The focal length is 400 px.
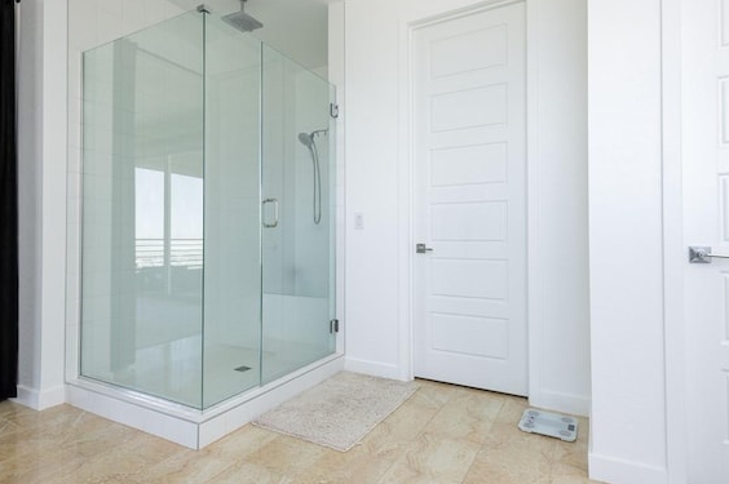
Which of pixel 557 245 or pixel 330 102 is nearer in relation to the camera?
pixel 557 245

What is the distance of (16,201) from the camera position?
2344mm

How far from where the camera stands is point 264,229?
97.6 inches

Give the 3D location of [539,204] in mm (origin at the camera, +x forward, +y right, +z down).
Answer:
(2279, 1000, -214)

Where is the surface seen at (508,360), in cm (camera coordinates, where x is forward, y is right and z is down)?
(245, 89, 73)

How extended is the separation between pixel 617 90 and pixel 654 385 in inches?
45.0

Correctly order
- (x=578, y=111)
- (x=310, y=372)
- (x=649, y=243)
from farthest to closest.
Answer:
1. (x=310, y=372)
2. (x=578, y=111)
3. (x=649, y=243)

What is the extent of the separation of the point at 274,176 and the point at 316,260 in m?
0.68

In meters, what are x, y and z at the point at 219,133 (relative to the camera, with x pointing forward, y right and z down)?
(2.26, -0.80, -0.60)

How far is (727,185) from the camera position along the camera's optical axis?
1495 mm

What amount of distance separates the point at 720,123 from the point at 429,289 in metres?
1.71

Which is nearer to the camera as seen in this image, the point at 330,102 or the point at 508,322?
the point at 508,322

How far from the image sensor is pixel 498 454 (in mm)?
1774

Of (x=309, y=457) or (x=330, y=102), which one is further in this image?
(x=330, y=102)

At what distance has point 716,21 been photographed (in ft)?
4.99

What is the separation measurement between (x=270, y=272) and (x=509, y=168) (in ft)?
5.28

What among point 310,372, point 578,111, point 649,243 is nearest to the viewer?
point 649,243

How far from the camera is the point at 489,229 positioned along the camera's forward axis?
2517mm

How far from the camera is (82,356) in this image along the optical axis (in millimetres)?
2422

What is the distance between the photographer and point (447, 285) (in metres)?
2.67

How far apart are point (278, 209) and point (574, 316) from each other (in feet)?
6.06

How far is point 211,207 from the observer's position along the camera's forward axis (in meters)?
2.20

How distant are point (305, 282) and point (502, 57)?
1929 mm
